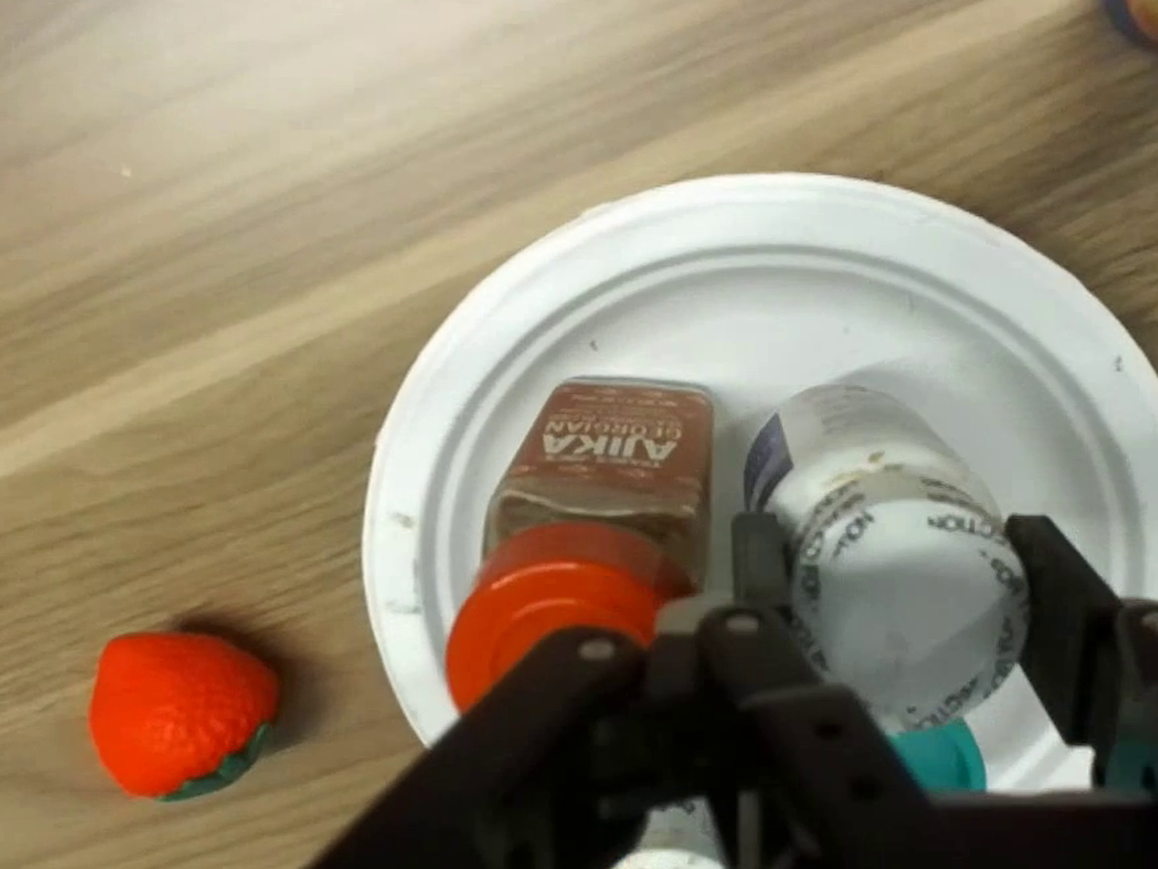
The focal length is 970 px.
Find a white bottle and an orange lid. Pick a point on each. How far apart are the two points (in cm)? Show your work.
White bottle: at (906, 568), depth: about 15.1 cm
Orange lid: at (576, 575), depth: about 16.4 cm
Difference across the image: about 5.3 cm
Depth difference = 16.4 - 15.1 = 1.3 cm
Straight-line distance = sqrt(difference across the image^2 + depth difference^2) = sqrt(5.3^2 + 1.3^2) = 5.5 cm
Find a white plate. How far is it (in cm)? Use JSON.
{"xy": [752, 287], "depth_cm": 24.1}
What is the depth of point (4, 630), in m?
0.288
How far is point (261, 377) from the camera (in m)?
0.259
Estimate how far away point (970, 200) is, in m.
0.240
